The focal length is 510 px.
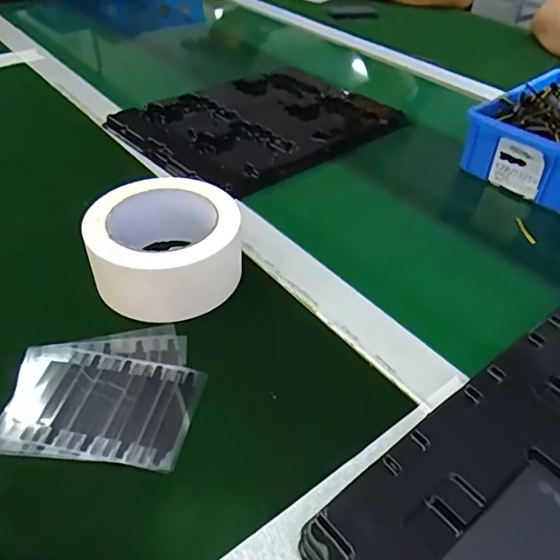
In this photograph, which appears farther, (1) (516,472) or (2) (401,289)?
(2) (401,289)

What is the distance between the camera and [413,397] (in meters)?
0.33

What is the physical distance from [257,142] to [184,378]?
1.176 feet

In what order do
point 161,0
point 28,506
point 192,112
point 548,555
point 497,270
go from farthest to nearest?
point 161,0 > point 192,112 > point 497,270 > point 28,506 > point 548,555

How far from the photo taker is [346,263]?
1.877 feet

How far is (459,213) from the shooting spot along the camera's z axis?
563 millimetres

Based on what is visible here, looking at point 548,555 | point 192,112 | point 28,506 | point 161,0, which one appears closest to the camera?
point 548,555

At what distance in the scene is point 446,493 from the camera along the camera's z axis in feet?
0.85

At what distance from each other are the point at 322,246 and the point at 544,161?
23.2cm

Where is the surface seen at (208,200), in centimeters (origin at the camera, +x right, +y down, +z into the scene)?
(-5.8, -6.5, 41.5)

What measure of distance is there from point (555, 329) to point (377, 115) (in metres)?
0.39

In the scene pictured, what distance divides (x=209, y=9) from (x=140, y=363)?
133.2cm

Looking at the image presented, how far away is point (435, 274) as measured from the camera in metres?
0.56

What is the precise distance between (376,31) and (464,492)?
1010 mm

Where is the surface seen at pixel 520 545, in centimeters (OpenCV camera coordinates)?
(11.6, 12.8, 24.4)

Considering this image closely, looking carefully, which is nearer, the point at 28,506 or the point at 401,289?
the point at 28,506

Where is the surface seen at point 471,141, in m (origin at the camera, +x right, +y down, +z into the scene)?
(0.203, -0.147, 0.540)

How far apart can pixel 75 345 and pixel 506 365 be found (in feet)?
0.95

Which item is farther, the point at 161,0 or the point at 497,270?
the point at 161,0

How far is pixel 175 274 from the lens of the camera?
34.9 cm

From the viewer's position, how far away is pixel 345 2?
103.6 centimetres

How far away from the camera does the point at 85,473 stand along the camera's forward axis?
0.28 meters

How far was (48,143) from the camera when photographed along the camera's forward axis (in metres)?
0.62
